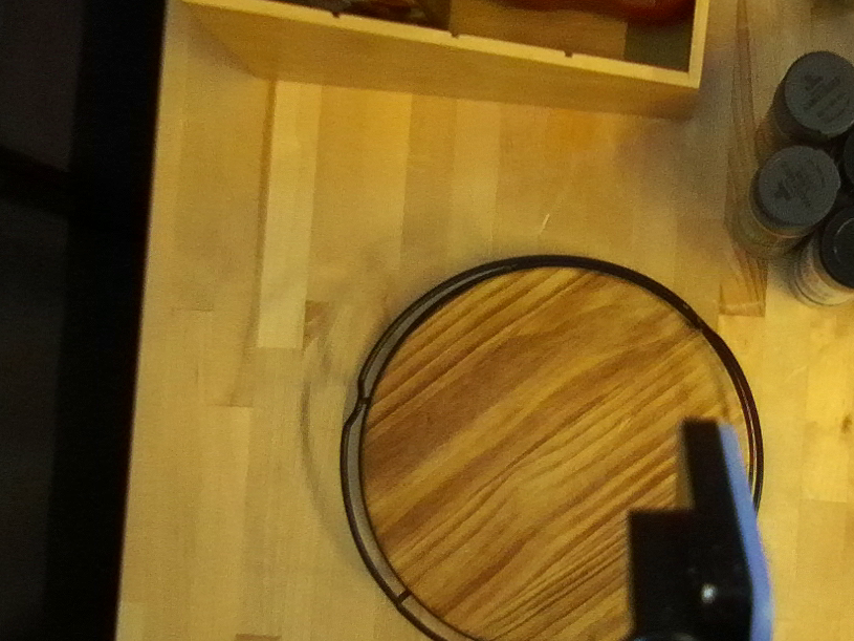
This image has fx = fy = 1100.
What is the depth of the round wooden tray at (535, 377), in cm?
64.9
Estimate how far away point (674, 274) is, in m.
0.673
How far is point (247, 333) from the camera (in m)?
0.678
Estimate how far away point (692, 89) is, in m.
0.612
